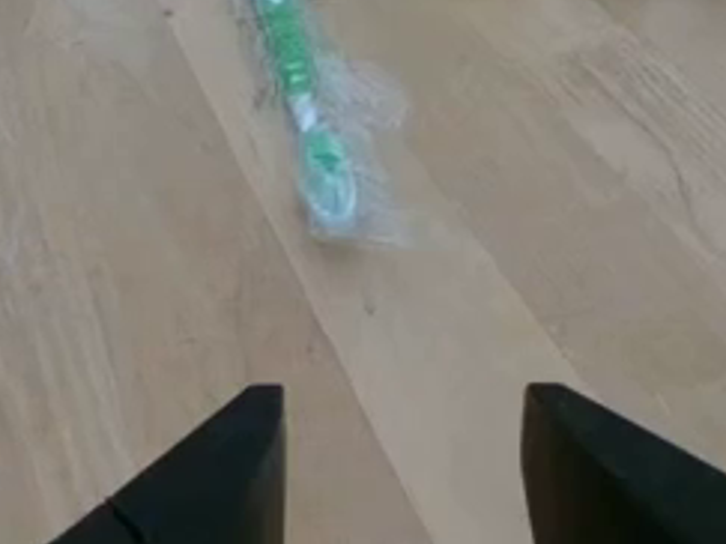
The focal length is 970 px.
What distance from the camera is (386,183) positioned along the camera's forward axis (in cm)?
26.0

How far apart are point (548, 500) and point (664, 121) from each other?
0.21 meters

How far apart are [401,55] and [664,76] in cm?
8.1

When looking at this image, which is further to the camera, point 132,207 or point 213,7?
point 213,7

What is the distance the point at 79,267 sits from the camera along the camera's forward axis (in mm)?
235

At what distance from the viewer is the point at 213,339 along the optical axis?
0.22 m

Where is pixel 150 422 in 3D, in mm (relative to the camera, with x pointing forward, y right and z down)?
(201, -45, 32)

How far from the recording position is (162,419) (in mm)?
201

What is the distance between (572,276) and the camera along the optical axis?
23.6 centimetres

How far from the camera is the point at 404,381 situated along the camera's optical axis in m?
0.21

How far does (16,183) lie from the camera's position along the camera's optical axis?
258mm

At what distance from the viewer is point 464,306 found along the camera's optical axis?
227 mm

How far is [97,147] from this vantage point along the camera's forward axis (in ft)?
0.89

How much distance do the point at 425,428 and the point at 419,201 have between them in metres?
0.07

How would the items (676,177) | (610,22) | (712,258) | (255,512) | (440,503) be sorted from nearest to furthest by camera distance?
(255,512) < (440,503) < (712,258) < (676,177) < (610,22)

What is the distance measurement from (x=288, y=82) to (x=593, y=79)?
0.307ft

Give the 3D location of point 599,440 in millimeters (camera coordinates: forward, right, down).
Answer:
(90, 21, 15)

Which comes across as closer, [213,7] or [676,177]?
[676,177]

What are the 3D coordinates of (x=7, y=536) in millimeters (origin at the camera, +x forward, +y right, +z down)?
(180, -68, 50)

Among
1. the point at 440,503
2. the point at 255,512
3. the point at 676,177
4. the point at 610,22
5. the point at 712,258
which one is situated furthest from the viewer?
the point at 610,22

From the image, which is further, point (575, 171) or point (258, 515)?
point (575, 171)

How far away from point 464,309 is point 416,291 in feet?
0.04

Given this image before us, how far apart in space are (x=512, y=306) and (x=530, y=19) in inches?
5.37
